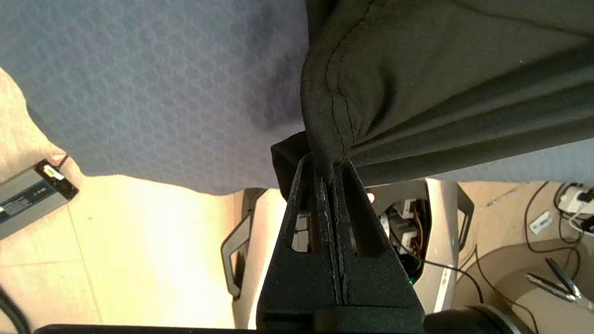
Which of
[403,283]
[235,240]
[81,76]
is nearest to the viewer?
[403,283]

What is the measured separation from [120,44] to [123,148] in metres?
0.060

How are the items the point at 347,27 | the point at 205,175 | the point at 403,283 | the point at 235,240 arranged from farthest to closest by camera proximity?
the point at 235,240 → the point at 205,175 → the point at 347,27 → the point at 403,283

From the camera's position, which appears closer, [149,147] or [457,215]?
[149,147]

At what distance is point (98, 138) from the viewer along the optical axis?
0.553 ft

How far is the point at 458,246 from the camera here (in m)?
0.672

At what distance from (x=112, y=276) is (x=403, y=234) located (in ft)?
2.429

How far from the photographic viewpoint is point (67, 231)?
715 millimetres

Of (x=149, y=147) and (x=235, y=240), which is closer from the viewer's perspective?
(x=149, y=147)

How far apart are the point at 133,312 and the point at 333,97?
0.959 m

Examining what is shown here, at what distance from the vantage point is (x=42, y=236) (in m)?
0.707

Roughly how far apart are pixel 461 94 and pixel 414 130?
0.030 metres

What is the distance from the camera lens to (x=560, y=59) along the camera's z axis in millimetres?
147

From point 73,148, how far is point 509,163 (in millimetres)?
297

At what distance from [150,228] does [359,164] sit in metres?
0.733

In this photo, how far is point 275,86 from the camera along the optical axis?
0.152 m

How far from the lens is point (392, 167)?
16.7 centimetres

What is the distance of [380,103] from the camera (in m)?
0.144

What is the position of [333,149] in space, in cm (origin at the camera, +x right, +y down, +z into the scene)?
(1.5, -0.9, 12.1)

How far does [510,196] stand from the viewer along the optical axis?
88.9cm

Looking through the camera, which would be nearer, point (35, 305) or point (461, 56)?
point (461, 56)

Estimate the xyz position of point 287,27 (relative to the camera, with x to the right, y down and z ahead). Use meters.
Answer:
(-0.004, -0.066, 0.137)

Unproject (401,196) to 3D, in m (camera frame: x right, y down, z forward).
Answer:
(0.209, 0.048, 0.608)
